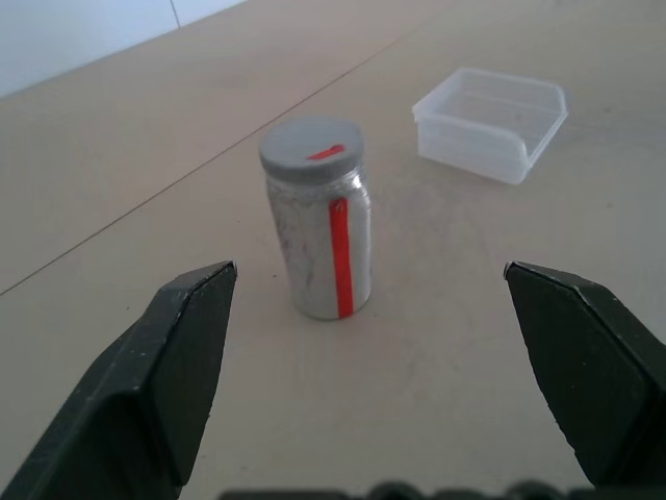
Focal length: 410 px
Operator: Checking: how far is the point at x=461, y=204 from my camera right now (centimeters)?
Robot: I'd estimate 30.6cm.
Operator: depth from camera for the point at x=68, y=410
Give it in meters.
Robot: I'd say 0.056m.
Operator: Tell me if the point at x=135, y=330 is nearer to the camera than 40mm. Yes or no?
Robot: No.
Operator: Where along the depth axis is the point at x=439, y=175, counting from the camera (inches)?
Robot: It's 13.1in away.
